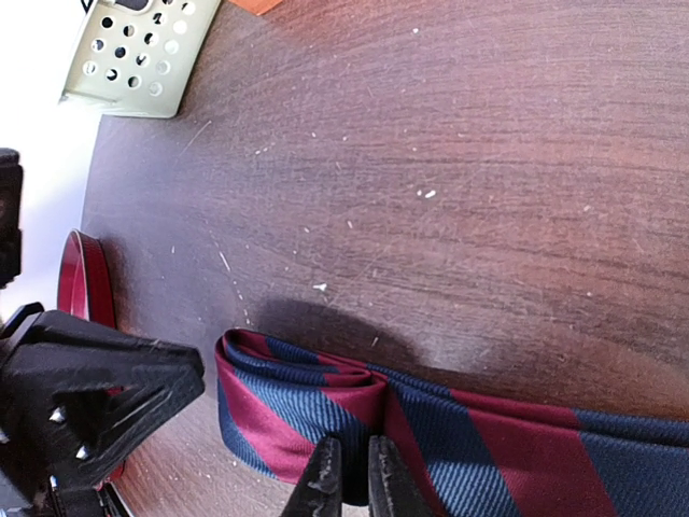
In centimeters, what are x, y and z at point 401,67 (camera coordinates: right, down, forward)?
(1.7, -6.2, 10.8)

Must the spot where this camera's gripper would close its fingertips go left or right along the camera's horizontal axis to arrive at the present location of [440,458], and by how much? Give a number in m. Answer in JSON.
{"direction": "right", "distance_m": 0.022}

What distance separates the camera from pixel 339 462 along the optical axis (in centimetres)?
8.0

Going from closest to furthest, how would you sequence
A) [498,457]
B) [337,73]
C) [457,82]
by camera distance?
[498,457] → [457,82] → [337,73]

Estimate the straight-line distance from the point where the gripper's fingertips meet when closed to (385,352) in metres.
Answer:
0.031

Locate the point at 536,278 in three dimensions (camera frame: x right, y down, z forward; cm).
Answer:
(4.5, 0.5, 7.9)

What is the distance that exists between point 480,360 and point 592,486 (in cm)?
4.4

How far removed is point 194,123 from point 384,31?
5.38 inches

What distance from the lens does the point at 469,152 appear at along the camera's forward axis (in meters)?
0.092

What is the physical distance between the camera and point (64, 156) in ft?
1.348

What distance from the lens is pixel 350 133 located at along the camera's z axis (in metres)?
0.120

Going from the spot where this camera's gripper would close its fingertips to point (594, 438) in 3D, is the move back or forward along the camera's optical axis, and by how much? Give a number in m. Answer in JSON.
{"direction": "back", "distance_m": 0.031}

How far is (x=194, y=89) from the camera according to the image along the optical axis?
0.206 m

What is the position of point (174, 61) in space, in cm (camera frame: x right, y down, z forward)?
(-11.3, -12.6, 19.6)

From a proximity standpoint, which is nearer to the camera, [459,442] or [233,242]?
[459,442]

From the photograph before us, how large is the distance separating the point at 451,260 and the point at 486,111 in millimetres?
42

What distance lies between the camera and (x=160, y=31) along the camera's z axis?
17.9 centimetres

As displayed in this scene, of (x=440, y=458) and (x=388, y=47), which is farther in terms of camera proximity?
(x=388, y=47)

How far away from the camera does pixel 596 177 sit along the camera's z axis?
7.1cm

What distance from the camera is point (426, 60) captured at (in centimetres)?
10.2

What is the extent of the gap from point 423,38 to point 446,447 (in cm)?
12.2

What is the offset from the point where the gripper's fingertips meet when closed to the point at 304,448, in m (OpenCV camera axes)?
(-0.014, -0.001, 0.001)

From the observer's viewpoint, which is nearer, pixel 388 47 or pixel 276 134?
pixel 388 47

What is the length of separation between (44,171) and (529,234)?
1.945 feet

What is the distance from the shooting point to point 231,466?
151 mm

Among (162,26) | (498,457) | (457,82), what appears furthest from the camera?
(162,26)

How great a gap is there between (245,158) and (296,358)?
93 mm
